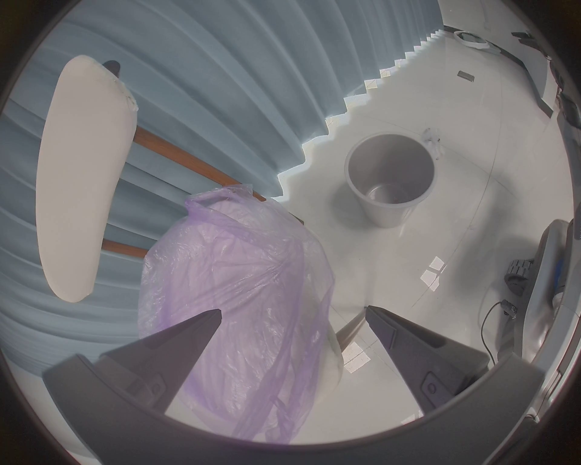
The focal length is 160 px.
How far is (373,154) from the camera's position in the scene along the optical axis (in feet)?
1.296

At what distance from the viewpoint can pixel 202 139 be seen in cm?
39.4

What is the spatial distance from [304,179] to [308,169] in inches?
2.36

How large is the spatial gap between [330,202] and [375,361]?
0.623 meters

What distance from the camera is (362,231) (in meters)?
0.549

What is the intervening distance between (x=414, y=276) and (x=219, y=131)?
80.3 cm

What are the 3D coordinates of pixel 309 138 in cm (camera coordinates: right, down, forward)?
(9.8, -49.0, 74.0)

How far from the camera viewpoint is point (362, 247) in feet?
1.745

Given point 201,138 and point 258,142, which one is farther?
point 258,142

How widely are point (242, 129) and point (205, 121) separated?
162 mm

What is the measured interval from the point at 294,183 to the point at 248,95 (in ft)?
1.470

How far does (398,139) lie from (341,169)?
1.118ft

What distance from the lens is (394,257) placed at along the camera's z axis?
46.5 centimetres

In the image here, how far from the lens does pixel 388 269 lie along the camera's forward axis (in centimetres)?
46.5

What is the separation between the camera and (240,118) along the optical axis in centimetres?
47.8

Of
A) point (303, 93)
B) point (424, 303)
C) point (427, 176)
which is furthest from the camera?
point (303, 93)

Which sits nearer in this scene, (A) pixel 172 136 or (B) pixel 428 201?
(A) pixel 172 136

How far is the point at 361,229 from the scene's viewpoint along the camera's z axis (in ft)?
1.809

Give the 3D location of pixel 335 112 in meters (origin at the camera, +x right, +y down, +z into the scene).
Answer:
(0.234, -0.631, 0.682)

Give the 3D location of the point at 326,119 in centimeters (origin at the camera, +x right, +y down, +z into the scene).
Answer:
(19.1, -61.2, 72.2)

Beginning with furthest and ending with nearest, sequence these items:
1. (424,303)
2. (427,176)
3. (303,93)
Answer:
(303,93) → (424,303) → (427,176)

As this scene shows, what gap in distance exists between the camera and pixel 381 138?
34.9 cm

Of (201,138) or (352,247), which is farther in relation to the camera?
(352,247)
